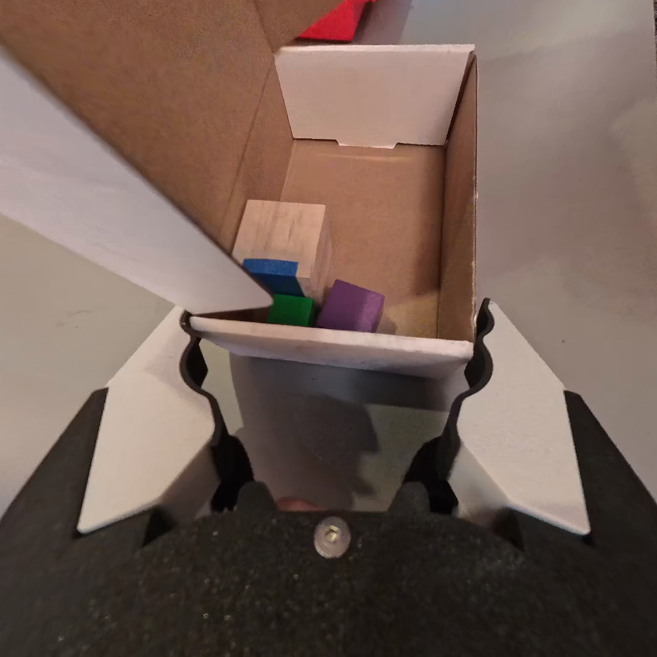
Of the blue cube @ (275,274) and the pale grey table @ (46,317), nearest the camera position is the blue cube.
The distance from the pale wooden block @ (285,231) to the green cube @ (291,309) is 0.04 m.
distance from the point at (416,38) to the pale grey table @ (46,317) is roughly 0.32 m
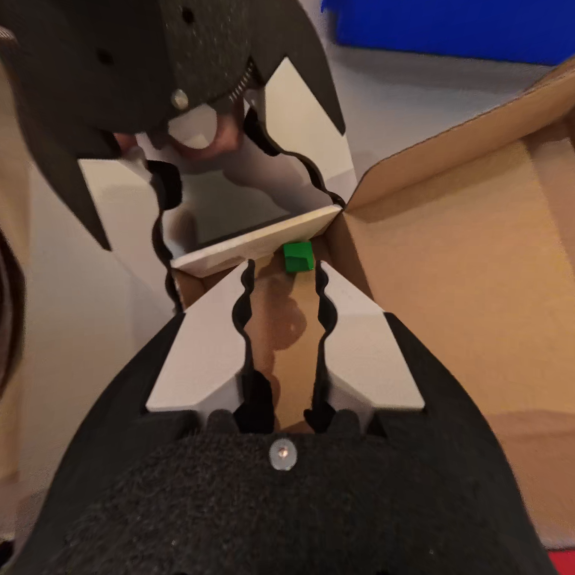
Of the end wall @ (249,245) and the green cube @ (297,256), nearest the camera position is the end wall.
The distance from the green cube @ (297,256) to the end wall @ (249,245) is 0.04 m.
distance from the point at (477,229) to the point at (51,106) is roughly 0.18 m
